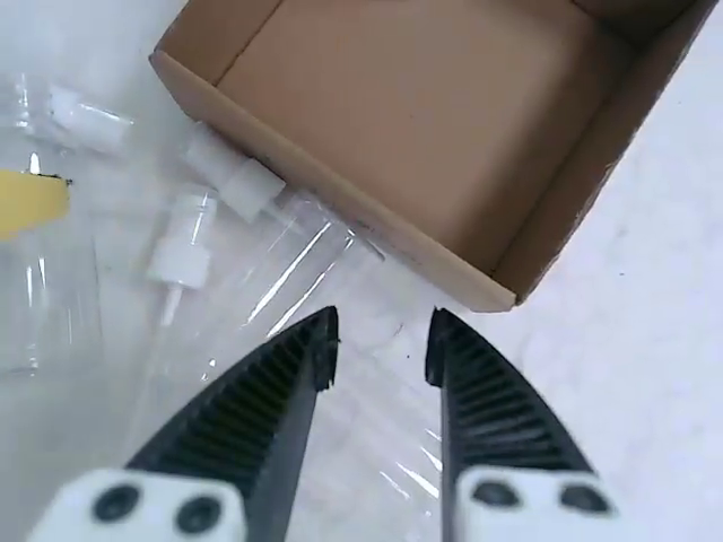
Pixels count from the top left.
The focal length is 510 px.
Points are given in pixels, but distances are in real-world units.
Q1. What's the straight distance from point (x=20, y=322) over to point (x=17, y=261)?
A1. 2.6 centimeters

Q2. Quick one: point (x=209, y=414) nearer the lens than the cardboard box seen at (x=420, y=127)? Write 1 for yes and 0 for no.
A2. 1

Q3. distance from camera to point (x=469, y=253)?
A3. 23.0 centimeters

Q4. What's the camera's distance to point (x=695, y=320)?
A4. 23.5 centimeters

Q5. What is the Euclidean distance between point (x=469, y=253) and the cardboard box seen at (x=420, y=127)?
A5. 6.3 centimeters

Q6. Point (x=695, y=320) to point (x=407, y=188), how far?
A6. 14.6 centimeters

